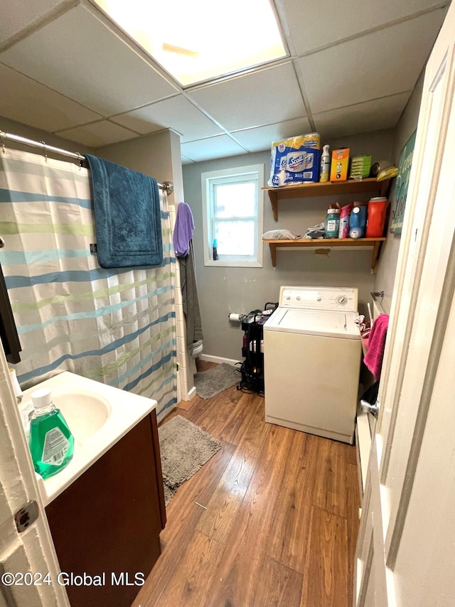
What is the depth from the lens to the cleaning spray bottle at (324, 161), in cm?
182.0
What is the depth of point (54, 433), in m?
0.75
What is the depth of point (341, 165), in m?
1.76
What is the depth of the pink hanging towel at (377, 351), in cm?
122.4
